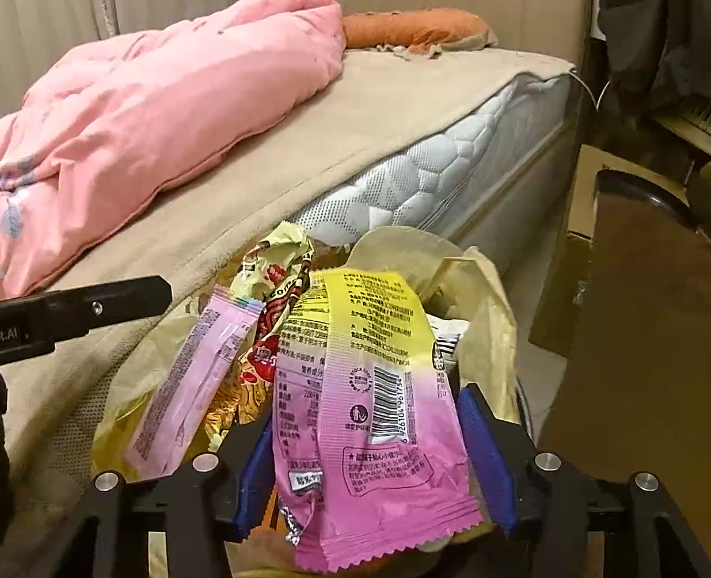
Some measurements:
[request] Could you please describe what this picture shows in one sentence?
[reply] A gripper is holding a crumpled snack wrapper over a bin of rubbish beside a bed in a cluttered room.
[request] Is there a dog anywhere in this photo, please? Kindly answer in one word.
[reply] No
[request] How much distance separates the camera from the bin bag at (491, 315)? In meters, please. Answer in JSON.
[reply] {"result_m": 0.164}
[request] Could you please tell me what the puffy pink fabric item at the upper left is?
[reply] It is a pink quilt or duvet.
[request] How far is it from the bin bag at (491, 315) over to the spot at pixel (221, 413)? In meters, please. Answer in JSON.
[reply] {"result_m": 0.142}
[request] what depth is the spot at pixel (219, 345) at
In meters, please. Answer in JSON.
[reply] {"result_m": 0.171}
